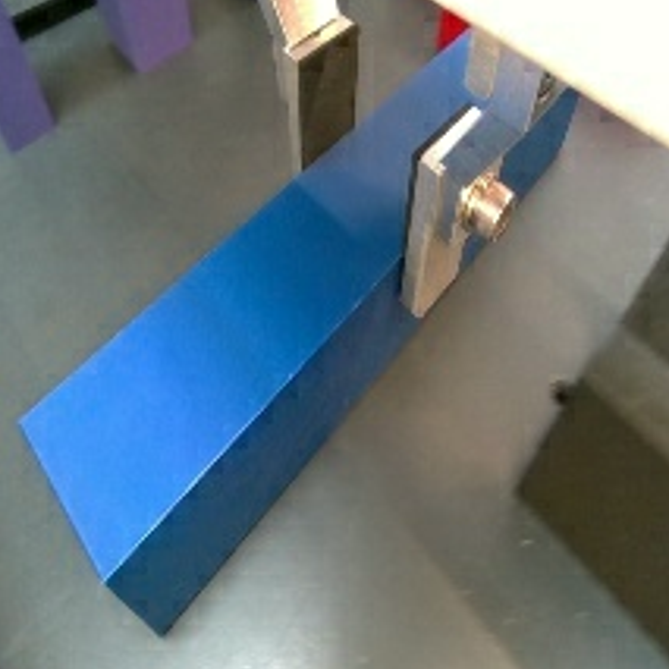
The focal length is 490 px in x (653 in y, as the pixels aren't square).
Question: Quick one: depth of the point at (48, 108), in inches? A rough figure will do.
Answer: Maybe 9 inches.

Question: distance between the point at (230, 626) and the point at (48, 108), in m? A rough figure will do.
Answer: It's about 0.19 meters.

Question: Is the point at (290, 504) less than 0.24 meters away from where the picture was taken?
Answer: yes

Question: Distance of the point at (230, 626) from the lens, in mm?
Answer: 126 millimeters or so.

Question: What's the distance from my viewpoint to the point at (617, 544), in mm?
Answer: The camera is 117 millimeters from the point at (617, 544).

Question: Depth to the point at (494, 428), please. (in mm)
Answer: Estimated at 150 millimeters.

